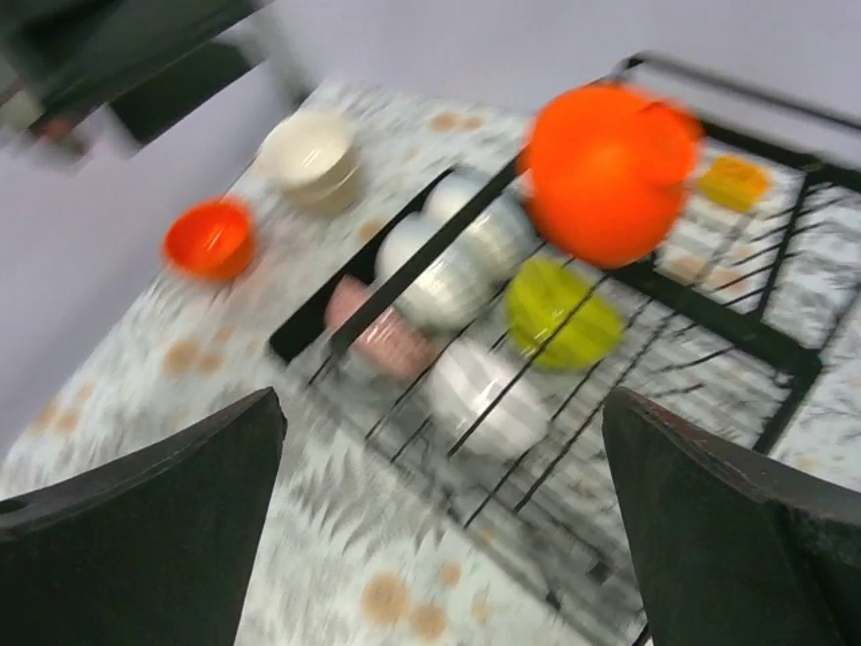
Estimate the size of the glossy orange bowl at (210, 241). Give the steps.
Actual size: about 11.0 cm
Edges: (164, 239), (254, 239)
Apparent size = 254 - 164 = 90 px
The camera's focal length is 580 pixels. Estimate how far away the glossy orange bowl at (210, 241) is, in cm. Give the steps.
Distance from the camera = focal length * actual size / apparent size = 580 * 11.0 / 90 = 70.9 cm
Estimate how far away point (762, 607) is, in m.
0.074
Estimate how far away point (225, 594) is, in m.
0.111
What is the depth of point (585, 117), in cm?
32.2
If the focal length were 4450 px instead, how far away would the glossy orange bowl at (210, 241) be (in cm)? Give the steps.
Distance from the camera = focal length * actual size / apparent size = 4450 * 11.0 / 90 = 543.9 cm
